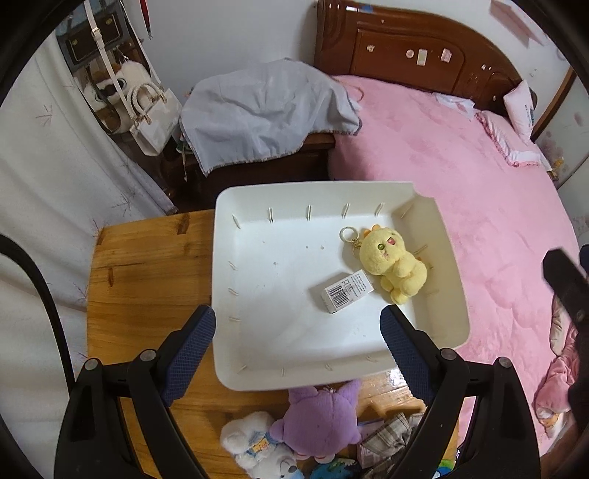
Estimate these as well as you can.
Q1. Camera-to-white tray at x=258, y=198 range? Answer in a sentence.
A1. From the viewpoint of this photo, the white tray at x=258, y=198 is 30.2 cm away.

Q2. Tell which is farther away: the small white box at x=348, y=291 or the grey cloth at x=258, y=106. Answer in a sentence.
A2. Between the small white box at x=348, y=291 and the grey cloth at x=258, y=106, the object deeper in the scene is the grey cloth.

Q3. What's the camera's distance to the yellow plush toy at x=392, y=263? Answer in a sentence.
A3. The yellow plush toy at x=392, y=263 is at a depth of 28.1 cm.

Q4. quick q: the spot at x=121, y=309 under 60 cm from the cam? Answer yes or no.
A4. Yes.

